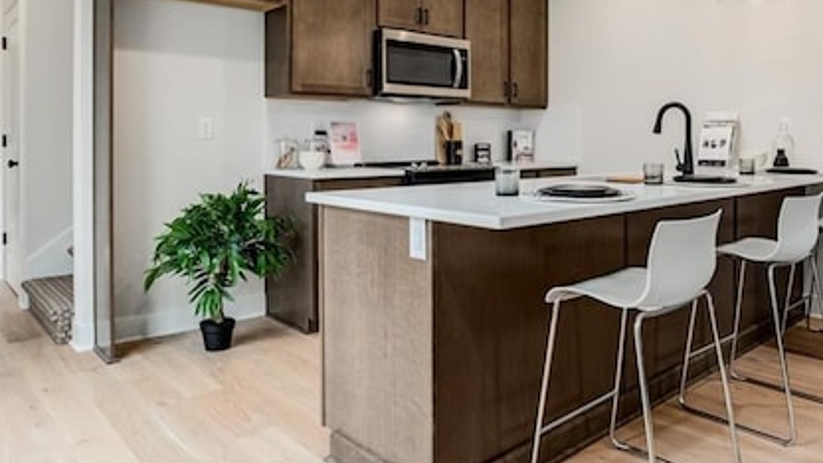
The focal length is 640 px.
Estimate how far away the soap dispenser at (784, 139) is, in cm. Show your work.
Edges: (783, 117), (783, 168)
Real span: about 31.0 cm
Span in pixels = 168 - 117 = 51 px
Depth = focal length * real span / span in pixels = 640 * 31.0 / 51 = 389.0 cm
